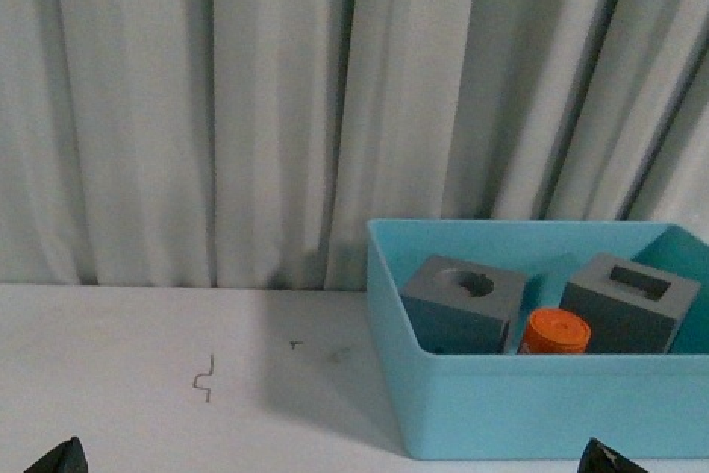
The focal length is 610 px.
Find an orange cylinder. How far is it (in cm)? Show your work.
Position in the image: (556, 332)
Edge pixels: (526, 330), (590, 330)
Span in pixels = 590 - 526 = 64 px
Real span ≈ 4.9 cm
Depth = focal length × real span / span in pixels = 610 × 4.9 / 64 = 46.7 cm
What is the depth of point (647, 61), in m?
0.53
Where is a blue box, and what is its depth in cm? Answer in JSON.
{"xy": [512, 420], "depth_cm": 43.2}
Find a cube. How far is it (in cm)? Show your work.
Position in the image: (462, 303)
Edge pixels: (402, 296), (516, 321)
Span in pixels = √((516 - 402)² + (321 - 296)²) = 117 px
Real span ≈ 9.3 cm
Depth = focal length × real span / span in pixels = 610 × 9.3 / 117 = 48.5 cm
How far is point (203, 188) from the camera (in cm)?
60.9
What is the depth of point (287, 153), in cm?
58.7
